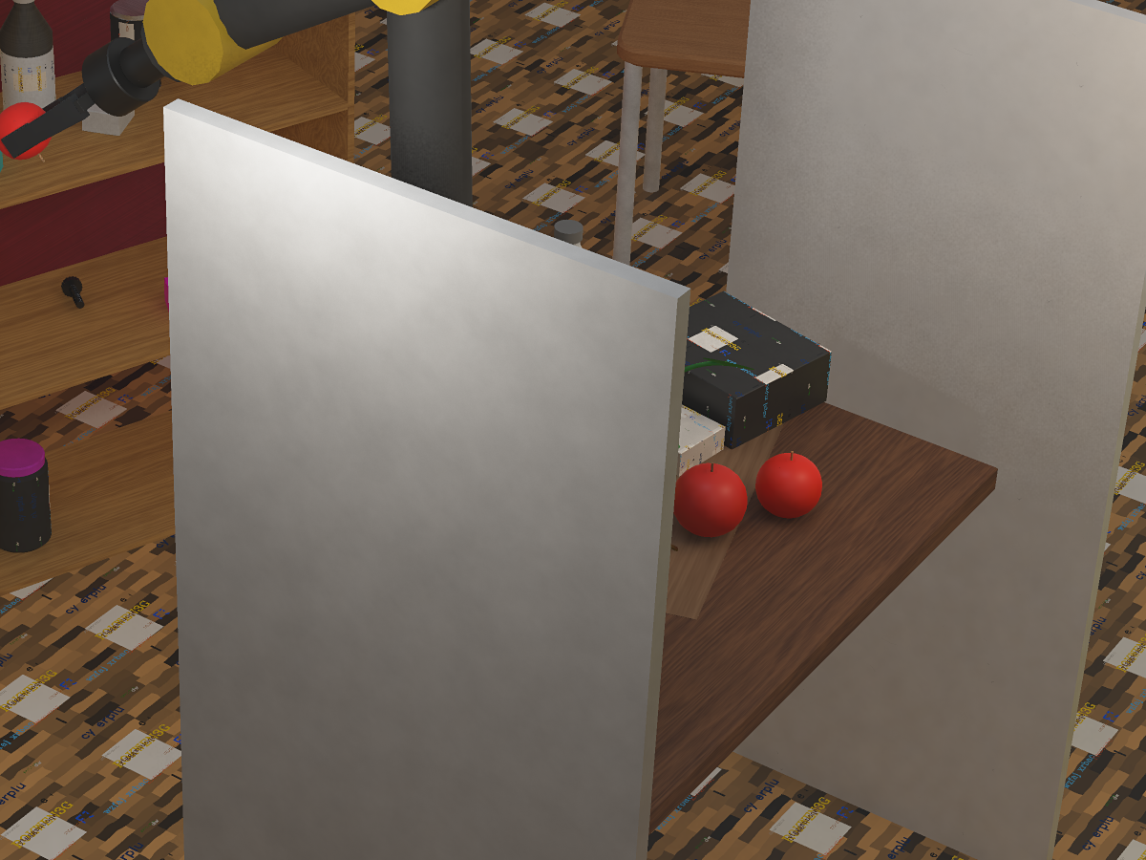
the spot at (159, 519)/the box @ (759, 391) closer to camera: The box @ (759, 391).
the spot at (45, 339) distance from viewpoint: 14.4 feet.
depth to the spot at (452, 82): 9.6 feet.
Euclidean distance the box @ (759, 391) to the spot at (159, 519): 4.8 feet.
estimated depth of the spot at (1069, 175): 11.5 feet.
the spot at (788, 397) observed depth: 11.1 feet.
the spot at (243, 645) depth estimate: 9.9 feet.
